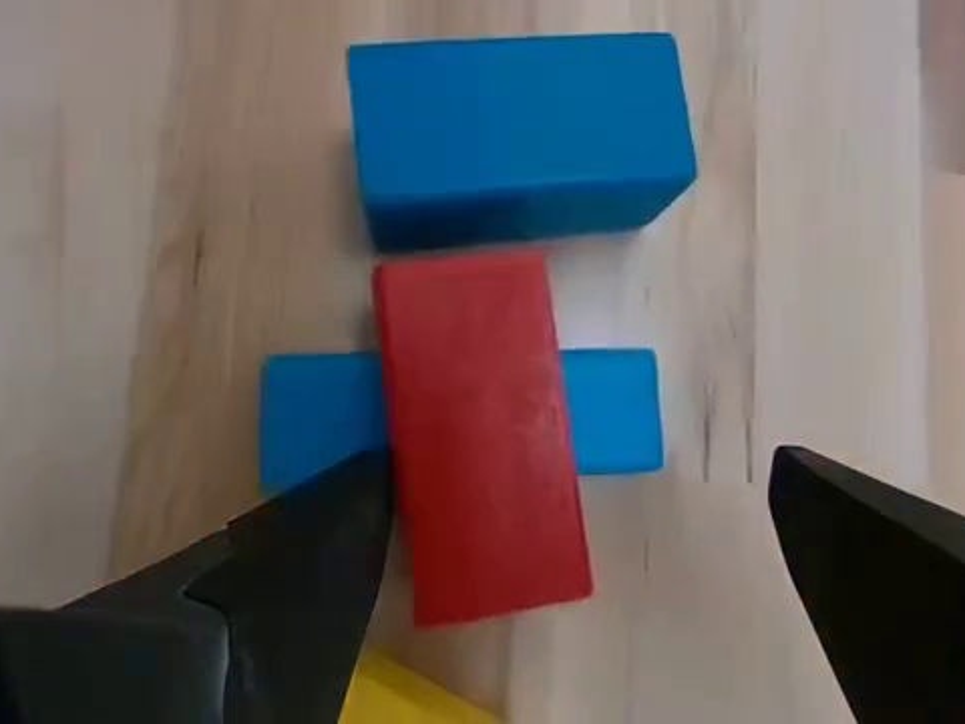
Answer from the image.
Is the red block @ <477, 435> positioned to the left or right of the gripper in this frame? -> Left.
